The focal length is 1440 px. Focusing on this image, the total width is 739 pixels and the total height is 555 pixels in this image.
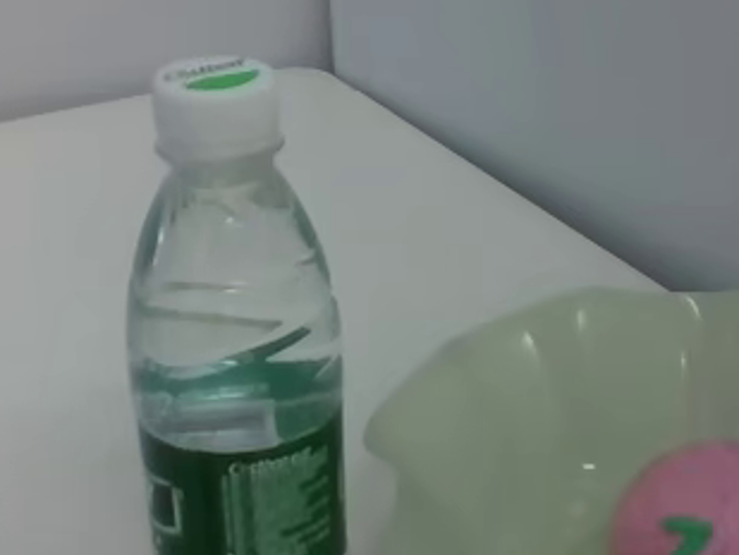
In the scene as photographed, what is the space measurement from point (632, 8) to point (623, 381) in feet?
0.660

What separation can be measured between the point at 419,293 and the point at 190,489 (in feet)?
0.842

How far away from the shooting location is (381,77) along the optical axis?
0.851 metres

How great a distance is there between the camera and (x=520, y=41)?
71.8cm

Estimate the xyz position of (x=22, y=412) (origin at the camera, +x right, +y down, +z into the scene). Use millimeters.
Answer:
(-136, 53, 565)

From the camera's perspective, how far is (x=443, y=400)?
47.2 centimetres

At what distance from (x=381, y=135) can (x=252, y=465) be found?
1.424ft

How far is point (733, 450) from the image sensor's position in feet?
1.413

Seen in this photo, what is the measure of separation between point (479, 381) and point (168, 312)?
13.8 cm

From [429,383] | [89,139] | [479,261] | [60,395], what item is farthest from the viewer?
[89,139]

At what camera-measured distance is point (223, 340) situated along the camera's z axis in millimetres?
385

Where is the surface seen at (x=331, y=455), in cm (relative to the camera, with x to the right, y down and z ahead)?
(-1.1, 5.1, 41.3)

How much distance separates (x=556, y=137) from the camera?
0.711 meters

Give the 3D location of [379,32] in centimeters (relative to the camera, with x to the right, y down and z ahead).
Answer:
(0.5, -14.0, 84.1)

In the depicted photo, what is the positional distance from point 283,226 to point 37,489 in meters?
0.189

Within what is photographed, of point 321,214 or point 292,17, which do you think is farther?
point 292,17

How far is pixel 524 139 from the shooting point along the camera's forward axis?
28.91 inches

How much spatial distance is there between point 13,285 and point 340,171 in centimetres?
19.1

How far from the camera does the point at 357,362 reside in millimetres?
592

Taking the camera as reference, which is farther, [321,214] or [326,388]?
[321,214]

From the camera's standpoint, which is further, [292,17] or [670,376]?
[292,17]

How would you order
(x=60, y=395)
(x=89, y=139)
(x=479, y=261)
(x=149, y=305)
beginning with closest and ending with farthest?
(x=149, y=305) → (x=60, y=395) → (x=479, y=261) → (x=89, y=139)

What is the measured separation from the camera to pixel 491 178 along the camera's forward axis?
751mm
